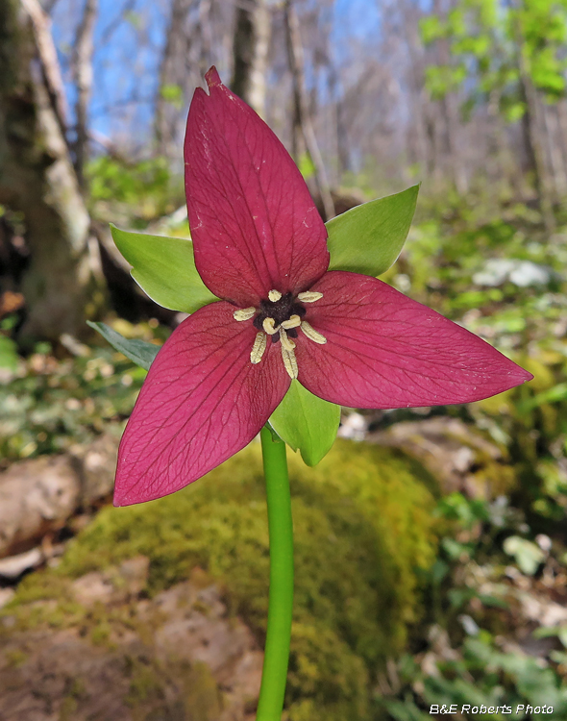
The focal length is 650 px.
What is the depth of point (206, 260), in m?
0.120
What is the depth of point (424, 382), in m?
0.119
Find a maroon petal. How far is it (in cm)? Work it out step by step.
Position in the image: (246, 202)
Edge pixels: (206, 75), (283, 292)
Size in pixels = √((283 − 206)² + (292 − 75)²) = 230 px
Real size ≈ 4.2 cm
Depth = focal length × real size / size in pixels = 650 × 4.2 / 230 = 11.9 cm
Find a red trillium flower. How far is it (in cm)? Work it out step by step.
Position in the image: (280, 318)
Edge pixels: (207, 76), (310, 391)
Size in pixels = √((310 − 207)² + (391 − 76)²) = 331 px
Real size ≈ 6.2 cm
Depth = focal length × real size / size in pixels = 650 × 6.2 / 331 = 12.2 cm
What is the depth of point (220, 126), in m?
0.113
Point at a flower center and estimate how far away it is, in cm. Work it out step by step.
Position in the image: (281, 325)
Edge pixels: (258, 362), (308, 290)
Size in pixels = √((308 − 258)² + (362 − 290)²) = 88 px
Real size ≈ 1.7 cm
Depth = focal length × real size / size in pixels = 650 × 1.7 / 88 = 12.6 cm
